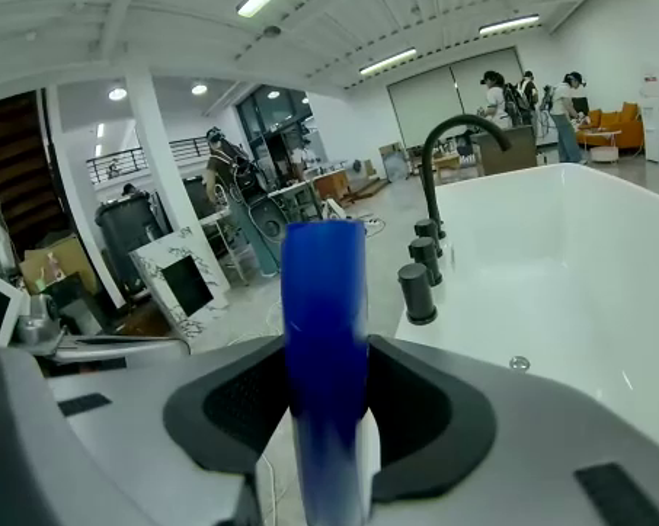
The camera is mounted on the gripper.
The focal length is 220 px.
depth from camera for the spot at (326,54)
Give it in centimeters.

295.7 cm

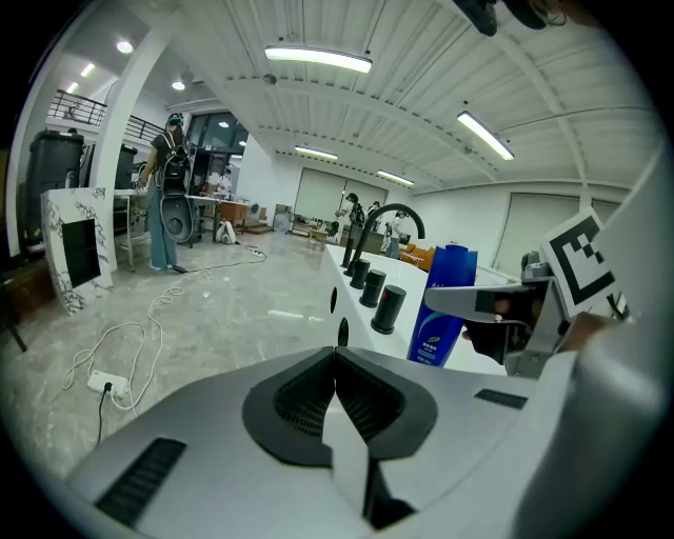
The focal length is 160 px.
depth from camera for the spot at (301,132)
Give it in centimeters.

335.0 cm

